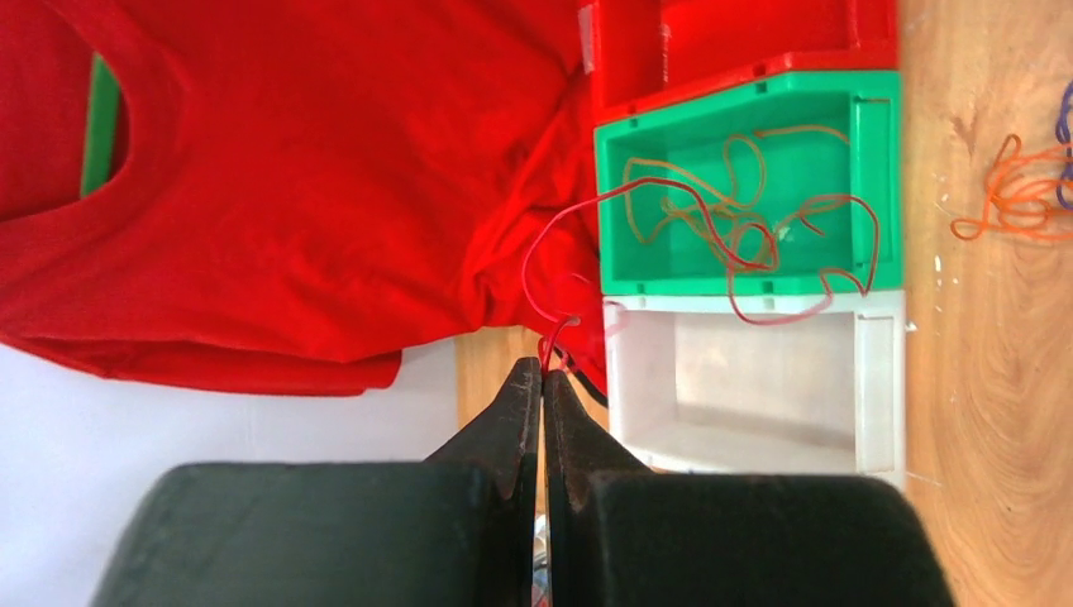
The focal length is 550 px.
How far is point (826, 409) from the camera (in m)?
0.368
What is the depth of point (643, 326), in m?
0.417
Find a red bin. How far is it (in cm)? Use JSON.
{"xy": [680, 49], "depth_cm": 41.9}
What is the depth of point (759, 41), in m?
0.376
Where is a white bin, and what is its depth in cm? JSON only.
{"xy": [739, 397], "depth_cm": 41.3}
